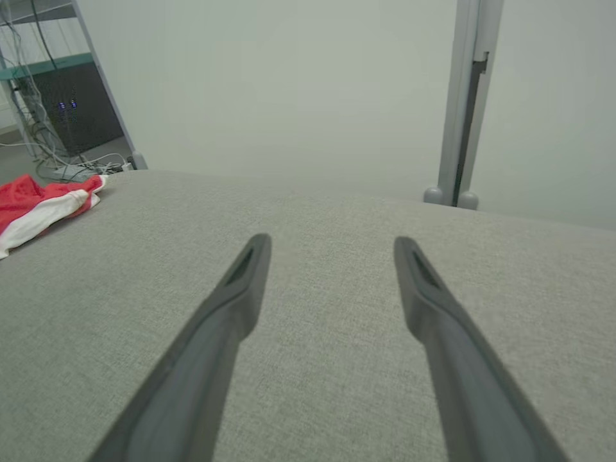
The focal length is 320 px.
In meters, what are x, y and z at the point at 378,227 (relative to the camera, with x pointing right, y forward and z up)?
(0.078, 0.341, 0.004)

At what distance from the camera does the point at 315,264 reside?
296mm

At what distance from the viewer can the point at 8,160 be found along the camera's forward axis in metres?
2.162

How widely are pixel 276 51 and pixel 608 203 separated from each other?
710mm

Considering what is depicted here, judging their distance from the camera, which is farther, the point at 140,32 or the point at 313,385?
the point at 140,32

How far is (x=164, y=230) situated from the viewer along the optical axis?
1.270ft

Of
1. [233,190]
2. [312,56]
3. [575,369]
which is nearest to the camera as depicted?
[575,369]

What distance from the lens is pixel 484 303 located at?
0.231 meters

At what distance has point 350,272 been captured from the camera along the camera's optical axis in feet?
0.922

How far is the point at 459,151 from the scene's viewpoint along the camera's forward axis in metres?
0.597

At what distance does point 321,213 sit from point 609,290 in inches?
11.24

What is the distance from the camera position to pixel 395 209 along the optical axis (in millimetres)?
381

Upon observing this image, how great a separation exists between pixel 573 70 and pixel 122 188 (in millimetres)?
746

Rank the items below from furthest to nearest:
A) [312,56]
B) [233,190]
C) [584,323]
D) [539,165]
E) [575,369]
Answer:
[312,56] > [539,165] > [233,190] > [584,323] > [575,369]

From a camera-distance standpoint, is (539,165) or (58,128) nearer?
(539,165)

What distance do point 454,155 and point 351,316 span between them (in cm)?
49.4

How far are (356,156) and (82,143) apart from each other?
6.410 ft

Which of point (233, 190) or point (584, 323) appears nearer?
point (584, 323)

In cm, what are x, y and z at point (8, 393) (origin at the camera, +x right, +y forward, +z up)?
(-21.6, 23.3, -11.7)

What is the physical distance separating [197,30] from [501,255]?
31.62 inches

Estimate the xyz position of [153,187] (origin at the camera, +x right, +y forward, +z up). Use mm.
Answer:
(-249, 529, 72)

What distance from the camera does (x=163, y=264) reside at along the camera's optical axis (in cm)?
32.9

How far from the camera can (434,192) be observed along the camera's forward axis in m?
0.647
